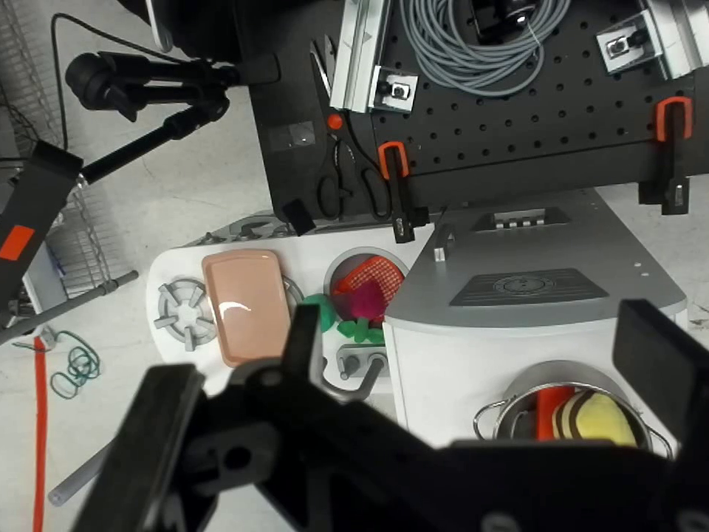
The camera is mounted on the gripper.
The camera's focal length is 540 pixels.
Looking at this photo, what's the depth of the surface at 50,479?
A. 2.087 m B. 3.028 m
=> A
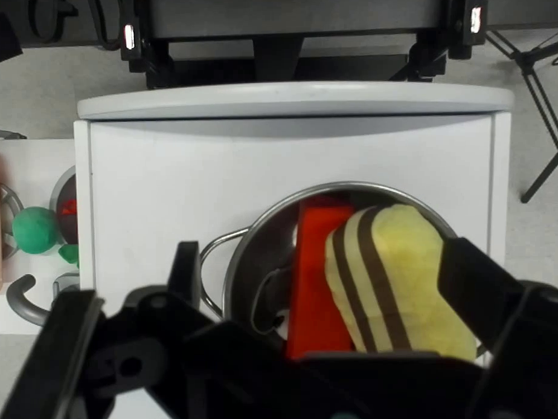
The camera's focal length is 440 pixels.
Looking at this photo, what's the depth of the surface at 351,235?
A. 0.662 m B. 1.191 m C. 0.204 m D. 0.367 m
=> C
